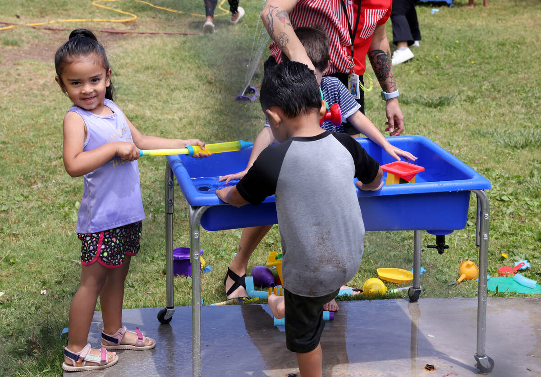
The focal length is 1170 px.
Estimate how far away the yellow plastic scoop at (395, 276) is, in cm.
700.0
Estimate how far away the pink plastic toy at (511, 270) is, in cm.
705.5
